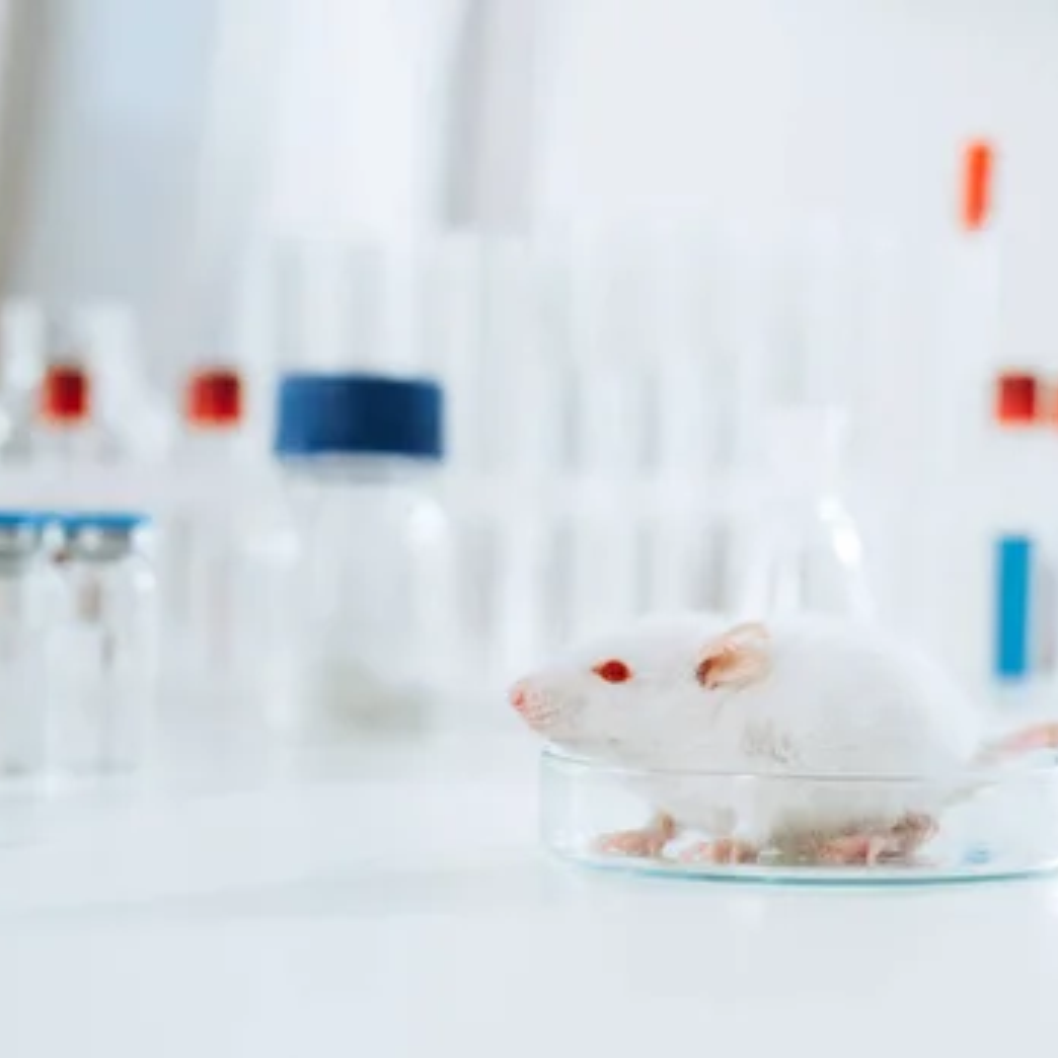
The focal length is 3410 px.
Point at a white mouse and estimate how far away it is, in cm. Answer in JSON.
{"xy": [804, 734], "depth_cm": 65.8}
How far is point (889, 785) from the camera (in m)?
0.658
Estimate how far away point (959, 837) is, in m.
0.670
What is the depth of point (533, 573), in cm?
124.1
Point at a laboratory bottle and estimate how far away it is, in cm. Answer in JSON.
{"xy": [366, 554], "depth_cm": 100.9}
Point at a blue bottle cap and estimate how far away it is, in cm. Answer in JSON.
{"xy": [357, 414], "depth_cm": 93.6}
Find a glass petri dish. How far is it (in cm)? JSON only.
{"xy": [816, 822], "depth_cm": 65.9}
